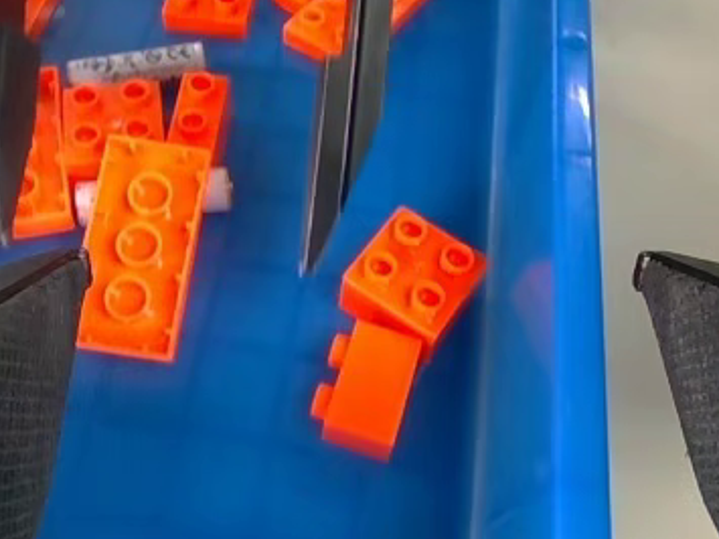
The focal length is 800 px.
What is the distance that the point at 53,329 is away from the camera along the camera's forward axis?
0.085 meters

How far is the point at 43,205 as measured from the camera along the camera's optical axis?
0.217m

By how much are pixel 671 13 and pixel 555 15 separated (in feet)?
0.378

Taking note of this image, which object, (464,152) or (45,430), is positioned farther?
(464,152)

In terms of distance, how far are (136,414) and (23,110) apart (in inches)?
3.35

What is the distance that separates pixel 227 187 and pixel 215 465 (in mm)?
78

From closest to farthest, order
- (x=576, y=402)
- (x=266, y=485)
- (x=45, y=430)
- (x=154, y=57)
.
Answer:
(x=45, y=430) < (x=576, y=402) < (x=266, y=485) < (x=154, y=57)

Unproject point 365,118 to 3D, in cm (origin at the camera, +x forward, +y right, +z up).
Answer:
(18.3, 0.1, 3.5)

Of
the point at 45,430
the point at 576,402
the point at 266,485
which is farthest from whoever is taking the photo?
the point at 266,485

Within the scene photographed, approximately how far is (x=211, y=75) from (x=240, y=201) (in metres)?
0.040

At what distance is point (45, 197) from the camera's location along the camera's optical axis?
0.716ft

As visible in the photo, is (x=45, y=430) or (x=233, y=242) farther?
(x=233, y=242)

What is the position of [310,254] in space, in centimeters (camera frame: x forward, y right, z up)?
(19.5, -1.2, 0.4)

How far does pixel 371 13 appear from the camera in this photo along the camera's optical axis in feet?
0.587

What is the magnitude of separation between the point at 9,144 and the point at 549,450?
0.148 m

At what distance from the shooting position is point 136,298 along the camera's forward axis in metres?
0.201

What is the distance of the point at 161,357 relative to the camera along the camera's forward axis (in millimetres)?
196

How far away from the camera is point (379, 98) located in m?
0.183

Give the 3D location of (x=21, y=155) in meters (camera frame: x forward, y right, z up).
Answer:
(0.203, -0.090, 0.030)

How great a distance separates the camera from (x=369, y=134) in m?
0.184

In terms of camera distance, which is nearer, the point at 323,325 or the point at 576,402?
the point at 576,402

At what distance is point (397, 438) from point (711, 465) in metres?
0.120

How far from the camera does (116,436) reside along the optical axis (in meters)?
0.197
